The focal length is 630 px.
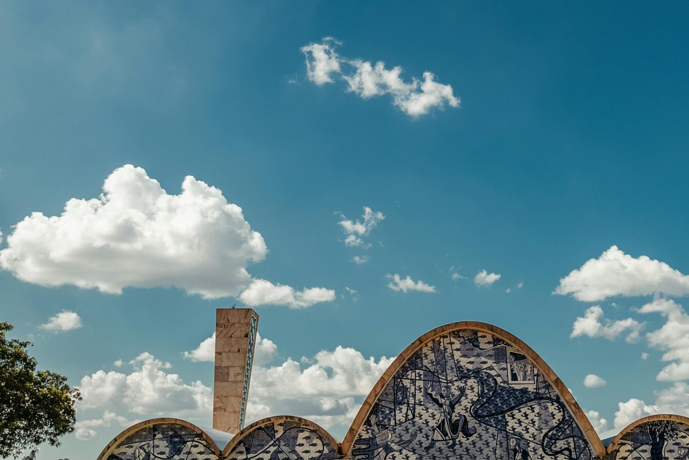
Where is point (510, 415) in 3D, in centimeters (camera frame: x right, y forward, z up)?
(531, 1908, -588)

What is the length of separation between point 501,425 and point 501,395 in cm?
92

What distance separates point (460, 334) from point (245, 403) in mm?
7960

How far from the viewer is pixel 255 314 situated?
23697 mm

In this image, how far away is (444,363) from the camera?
66.0 feet

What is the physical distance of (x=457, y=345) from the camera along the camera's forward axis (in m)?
20.2

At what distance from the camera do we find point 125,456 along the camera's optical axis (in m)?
21.2

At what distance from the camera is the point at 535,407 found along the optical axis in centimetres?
1906

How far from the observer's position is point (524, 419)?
62.3 feet

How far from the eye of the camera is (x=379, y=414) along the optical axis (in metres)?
20.1

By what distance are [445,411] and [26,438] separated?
26871mm

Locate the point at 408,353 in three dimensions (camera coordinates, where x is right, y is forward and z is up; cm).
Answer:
(224, 2042, -407)

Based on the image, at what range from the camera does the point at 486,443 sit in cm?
1900

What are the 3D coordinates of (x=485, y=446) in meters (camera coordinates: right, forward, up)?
(4.48, 18.97, -6.78)

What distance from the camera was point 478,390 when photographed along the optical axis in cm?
1957
